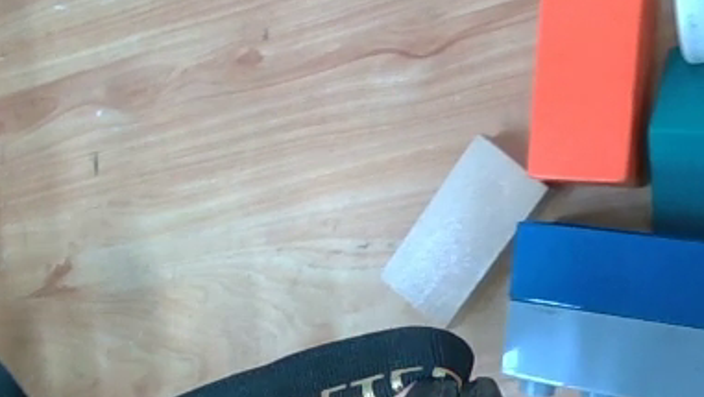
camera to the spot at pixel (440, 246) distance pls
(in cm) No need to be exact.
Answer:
Around 22 cm.
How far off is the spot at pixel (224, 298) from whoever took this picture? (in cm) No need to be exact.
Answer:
Around 27 cm.
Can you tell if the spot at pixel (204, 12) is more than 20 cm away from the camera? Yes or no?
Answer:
Yes.
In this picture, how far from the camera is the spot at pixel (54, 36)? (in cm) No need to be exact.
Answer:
Around 31 cm.
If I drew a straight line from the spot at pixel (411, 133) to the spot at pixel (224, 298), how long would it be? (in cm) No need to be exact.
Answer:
Around 8 cm.
